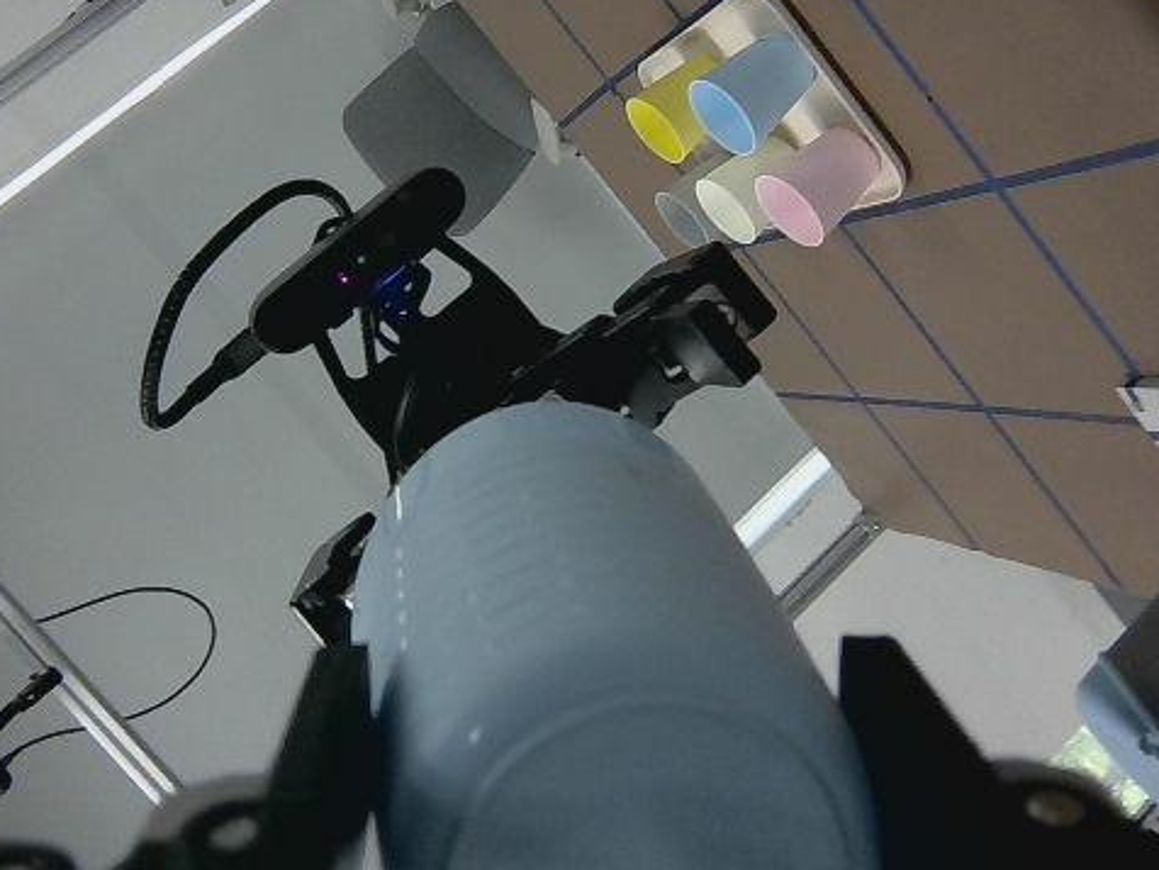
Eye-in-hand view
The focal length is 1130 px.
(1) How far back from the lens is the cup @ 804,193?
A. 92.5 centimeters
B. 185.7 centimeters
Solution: A.
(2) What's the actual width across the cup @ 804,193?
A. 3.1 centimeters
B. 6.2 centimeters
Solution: B.
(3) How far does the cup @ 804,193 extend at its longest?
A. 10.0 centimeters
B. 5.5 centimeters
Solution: A.
